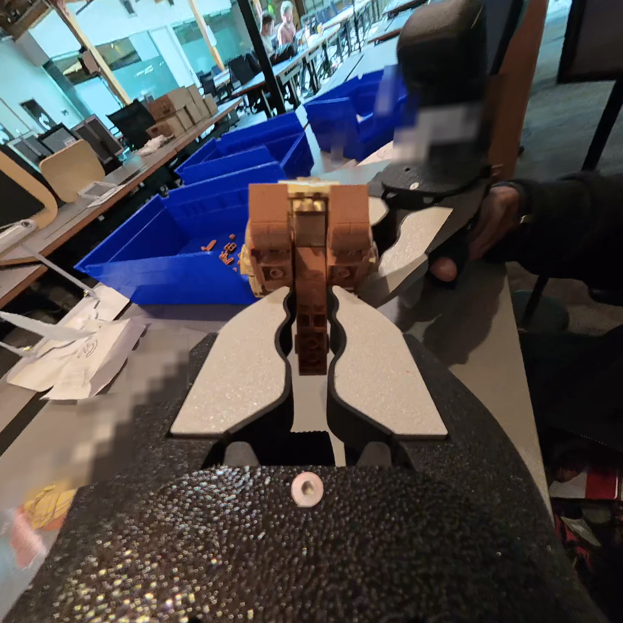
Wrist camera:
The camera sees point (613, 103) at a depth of 0.6 metres.
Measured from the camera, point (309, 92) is 4.3 metres away.
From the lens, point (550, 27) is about 3.1 metres away.
